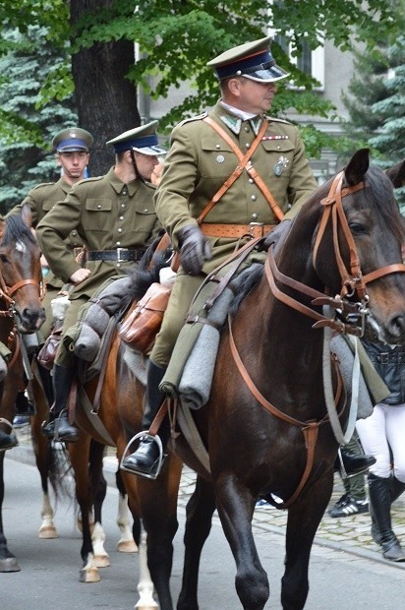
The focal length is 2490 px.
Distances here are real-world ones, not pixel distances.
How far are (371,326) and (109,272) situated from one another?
273 inches

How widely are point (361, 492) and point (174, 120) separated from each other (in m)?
12.2

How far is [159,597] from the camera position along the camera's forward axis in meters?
12.4

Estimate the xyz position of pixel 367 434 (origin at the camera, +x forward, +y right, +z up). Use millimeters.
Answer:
(17076, 1131, -888)

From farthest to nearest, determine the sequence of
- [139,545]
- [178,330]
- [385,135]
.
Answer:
[385,135] → [139,545] → [178,330]

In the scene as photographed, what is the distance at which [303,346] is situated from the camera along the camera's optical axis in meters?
10.7

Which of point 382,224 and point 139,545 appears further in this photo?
point 139,545

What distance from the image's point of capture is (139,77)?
96.6 feet

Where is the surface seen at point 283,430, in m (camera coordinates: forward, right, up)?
(10.69, 0.35, -0.54)

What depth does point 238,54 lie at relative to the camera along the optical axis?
11828 millimetres

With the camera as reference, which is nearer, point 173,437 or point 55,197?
point 173,437

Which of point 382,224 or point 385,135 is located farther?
point 385,135

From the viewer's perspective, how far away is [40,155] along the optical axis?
60236 mm

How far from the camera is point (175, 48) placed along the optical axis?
30.0 meters

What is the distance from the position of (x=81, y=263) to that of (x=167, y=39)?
10940 mm

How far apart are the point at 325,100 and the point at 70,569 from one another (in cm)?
1461

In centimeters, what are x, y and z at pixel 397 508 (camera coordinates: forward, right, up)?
(2031, 159, -166)

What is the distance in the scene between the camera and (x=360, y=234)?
985cm

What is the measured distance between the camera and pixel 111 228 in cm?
1644

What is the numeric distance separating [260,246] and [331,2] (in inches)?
724

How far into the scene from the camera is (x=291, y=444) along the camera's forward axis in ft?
35.1

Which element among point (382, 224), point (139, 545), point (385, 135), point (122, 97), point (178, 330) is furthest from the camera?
point (385, 135)

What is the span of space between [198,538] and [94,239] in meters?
4.18
